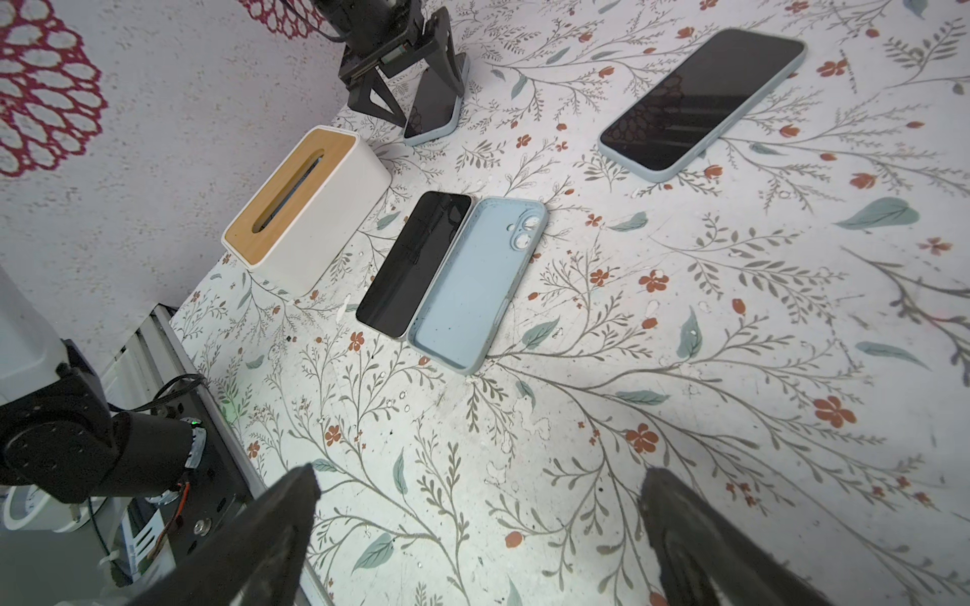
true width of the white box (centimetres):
17.3
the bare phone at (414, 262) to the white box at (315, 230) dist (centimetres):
12.8
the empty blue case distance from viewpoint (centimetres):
29.3
